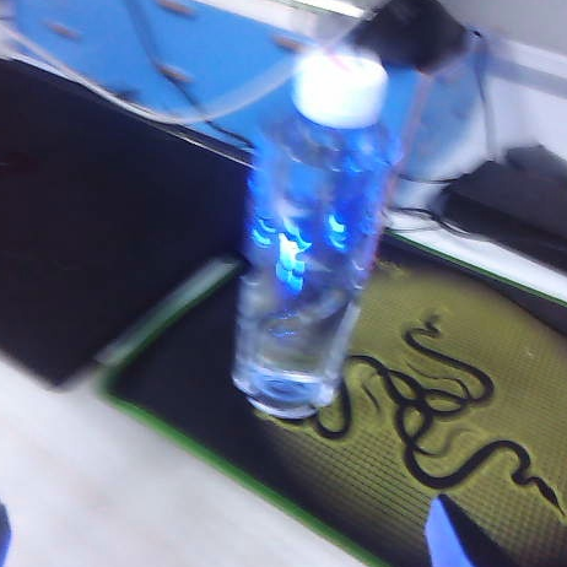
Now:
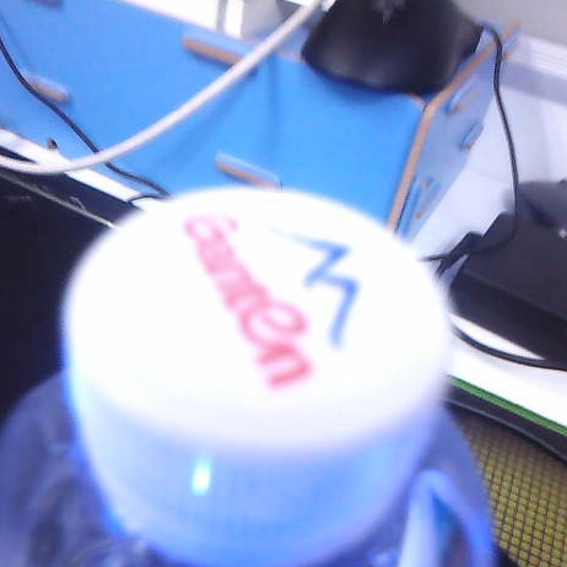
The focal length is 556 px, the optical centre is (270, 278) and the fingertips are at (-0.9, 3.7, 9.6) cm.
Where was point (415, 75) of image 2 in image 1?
[420, 58]
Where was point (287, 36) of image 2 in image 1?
[344, 36]
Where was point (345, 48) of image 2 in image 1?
[379, 43]
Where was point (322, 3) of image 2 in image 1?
[366, 16]
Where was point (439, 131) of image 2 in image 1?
[437, 96]
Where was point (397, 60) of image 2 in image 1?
[409, 49]
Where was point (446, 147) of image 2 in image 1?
[443, 110]
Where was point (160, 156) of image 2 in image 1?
[251, 119]
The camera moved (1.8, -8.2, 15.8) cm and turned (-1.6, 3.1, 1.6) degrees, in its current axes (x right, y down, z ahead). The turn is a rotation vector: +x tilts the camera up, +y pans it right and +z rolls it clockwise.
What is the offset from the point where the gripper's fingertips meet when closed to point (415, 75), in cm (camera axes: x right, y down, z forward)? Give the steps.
Match in image 1: (420, 58)
Lens distortion: small, but there's too little parallax to triangulate reliably
Depth ≈ 23.9 cm
Right of the camera = (x − centre x) × depth / focal length = (415 − 270) × 23.9 / 556 = 6.2 cm
Down from the camera = (y − centre y) × depth / focal length = (75 − 278) × 23.9 / 556 = -8.7 cm
From the fingertips = (right, down, depth) − fingertips = (6.2, -8.7, 23.9) − (-0.9, 3.7, 9.6) = (7.1, -12.4, 14.3) cm
Would the fingertips close on that exact spot? no
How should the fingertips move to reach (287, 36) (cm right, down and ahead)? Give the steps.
Match in image 1: (344, 36)
Lens distortion: small, but there's too little parallax to triangulate reliably
Depth ≈ 25.7 cm
Right of the camera = (x − centre x) × depth / focal length = (287 − 270) × 25.7 / 556 = 0.8 cm
Down from the camera = (y − centre y) × depth / focal length = (36 − 278) × 25.7 / 556 = -11.2 cm
From the fingertips = (right, down, depth) − fingertips = (0.8, -11.2, 25.7) − (-0.9, 3.7, 9.6) = (1.7, -14.9, 16.1) cm
Would the fingertips close on that exact spot? no
